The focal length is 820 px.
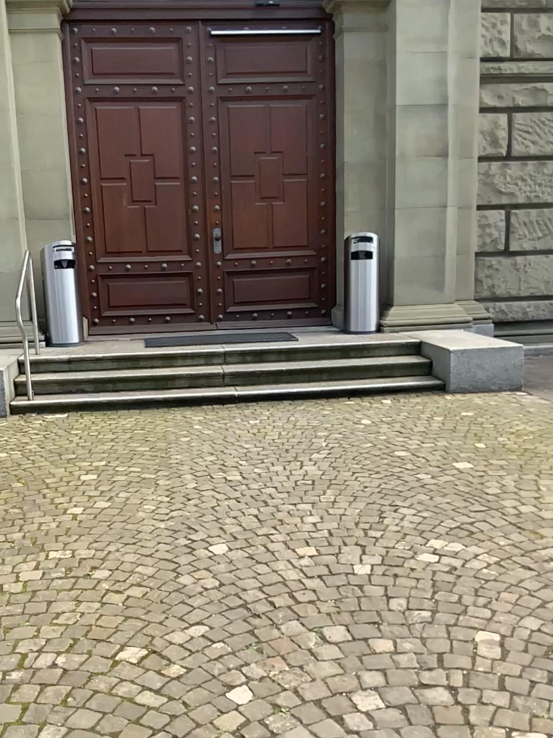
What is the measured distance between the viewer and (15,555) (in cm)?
380

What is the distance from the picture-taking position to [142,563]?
3695 millimetres

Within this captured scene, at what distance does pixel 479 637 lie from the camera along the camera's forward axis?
118 inches

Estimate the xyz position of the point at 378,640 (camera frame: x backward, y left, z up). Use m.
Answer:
(-2.98, -0.37, -0.99)

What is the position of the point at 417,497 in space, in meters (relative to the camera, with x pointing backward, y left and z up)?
(-4.60, -0.78, -0.72)

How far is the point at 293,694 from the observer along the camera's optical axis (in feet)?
8.62

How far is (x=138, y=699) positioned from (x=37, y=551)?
1439 mm

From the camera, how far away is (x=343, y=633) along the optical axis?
119 inches

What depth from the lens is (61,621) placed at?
313 centimetres

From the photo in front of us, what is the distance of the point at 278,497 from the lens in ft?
15.2

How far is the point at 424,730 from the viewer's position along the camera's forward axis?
244 cm

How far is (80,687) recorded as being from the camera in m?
2.66

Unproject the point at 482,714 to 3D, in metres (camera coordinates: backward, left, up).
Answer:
(-2.52, -0.64, -1.07)
